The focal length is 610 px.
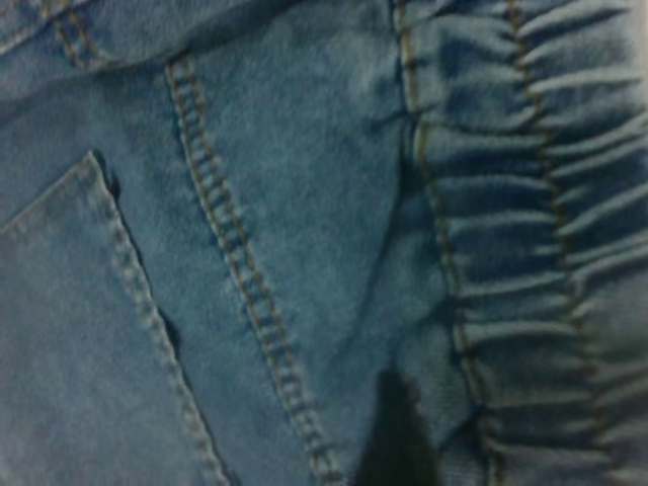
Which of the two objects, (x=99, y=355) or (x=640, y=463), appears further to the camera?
(x=99, y=355)

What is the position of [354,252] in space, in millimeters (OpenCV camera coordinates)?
(8, 1, 140)

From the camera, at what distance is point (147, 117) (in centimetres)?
17.1

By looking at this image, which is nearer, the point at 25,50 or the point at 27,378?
the point at 25,50

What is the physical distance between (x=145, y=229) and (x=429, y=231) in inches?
3.57

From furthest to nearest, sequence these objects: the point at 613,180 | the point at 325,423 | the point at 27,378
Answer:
the point at 27,378, the point at 325,423, the point at 613,180

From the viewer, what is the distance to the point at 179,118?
0.542 ft

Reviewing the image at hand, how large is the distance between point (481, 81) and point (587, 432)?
0.232 feet

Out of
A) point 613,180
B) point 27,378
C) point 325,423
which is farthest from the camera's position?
point 27,378

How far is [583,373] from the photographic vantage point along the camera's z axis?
0.117 meters

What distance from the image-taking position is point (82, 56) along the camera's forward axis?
15.8cm

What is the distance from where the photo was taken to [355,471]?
153 millimetres

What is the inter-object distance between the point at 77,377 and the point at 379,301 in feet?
0.420

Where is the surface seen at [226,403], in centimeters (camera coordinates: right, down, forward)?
(-2.6, 4.4, 17.6)

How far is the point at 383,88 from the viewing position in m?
0.129

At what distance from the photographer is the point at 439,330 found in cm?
13.1

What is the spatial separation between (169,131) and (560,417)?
0.389ft

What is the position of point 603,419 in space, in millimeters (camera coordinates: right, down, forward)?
(54, 32, 117)

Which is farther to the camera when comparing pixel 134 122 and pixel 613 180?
pixel 134 122

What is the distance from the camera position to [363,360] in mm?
144

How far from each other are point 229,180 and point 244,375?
0.053 m

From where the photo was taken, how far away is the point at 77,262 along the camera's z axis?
203mm
